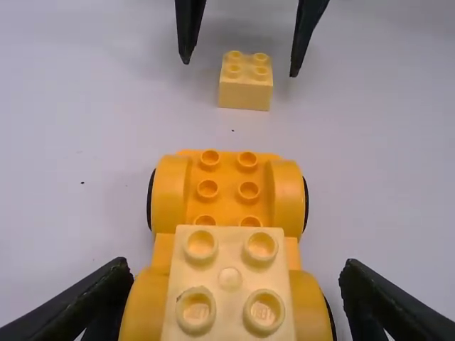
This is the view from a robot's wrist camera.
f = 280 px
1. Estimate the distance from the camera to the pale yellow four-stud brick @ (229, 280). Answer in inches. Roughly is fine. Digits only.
3
